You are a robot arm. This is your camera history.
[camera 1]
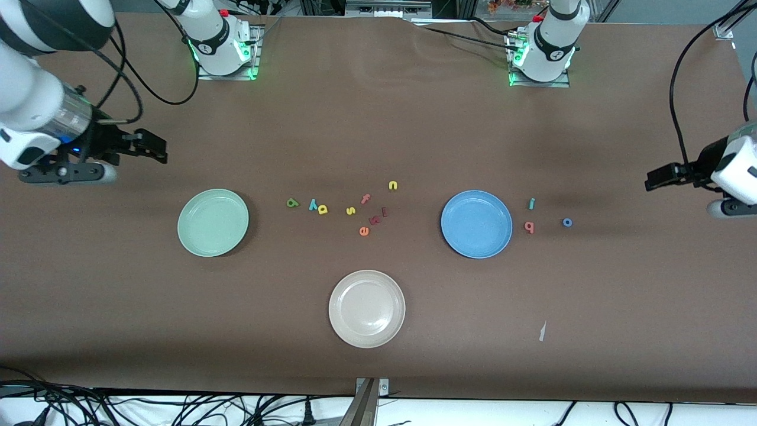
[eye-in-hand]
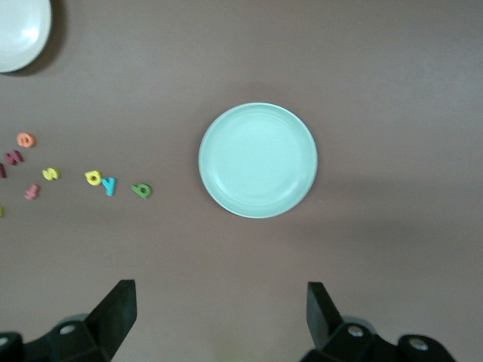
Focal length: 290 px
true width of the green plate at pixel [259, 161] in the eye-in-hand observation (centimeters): 19.9
